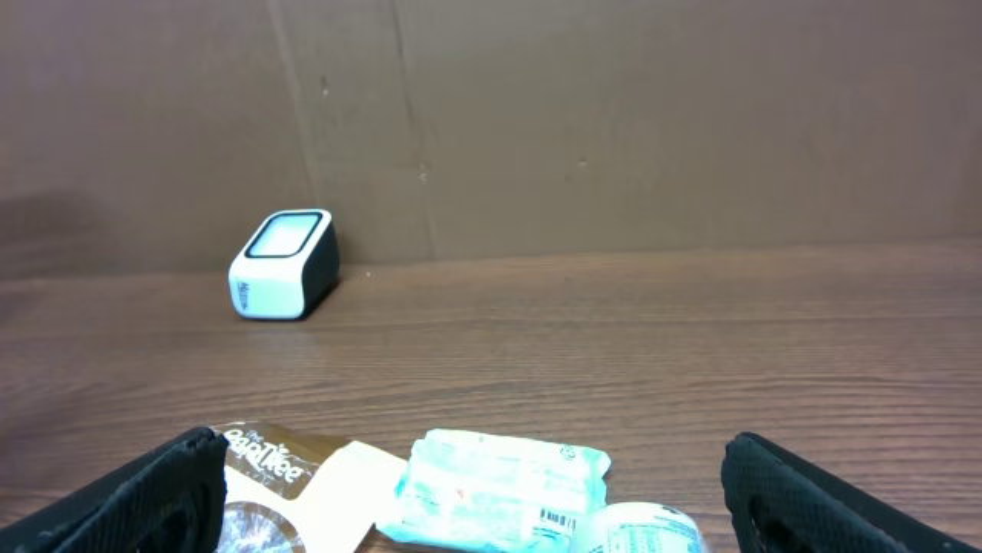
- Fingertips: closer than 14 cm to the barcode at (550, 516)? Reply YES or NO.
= NO
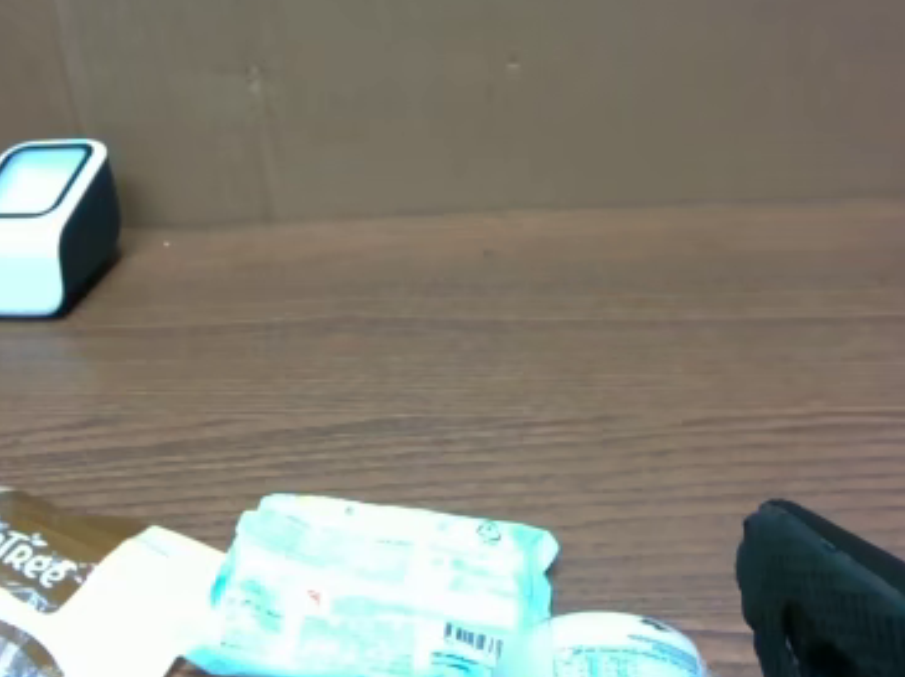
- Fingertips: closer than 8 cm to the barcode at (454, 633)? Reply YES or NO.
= NO
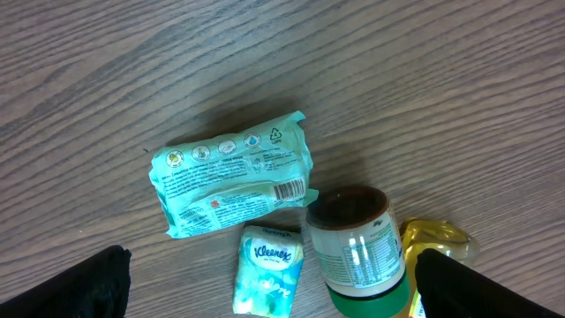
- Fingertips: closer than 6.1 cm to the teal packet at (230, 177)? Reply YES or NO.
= NO
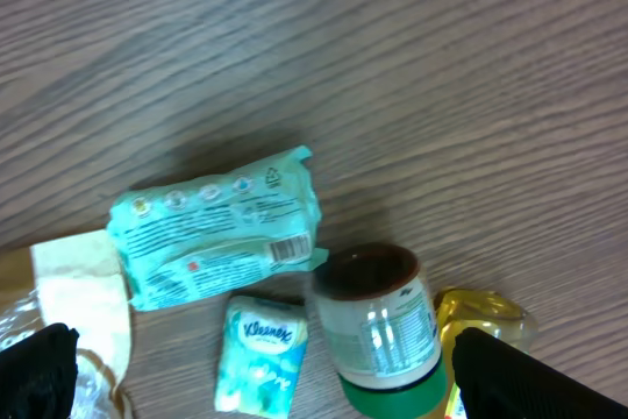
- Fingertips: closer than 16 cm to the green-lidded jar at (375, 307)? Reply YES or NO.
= YES
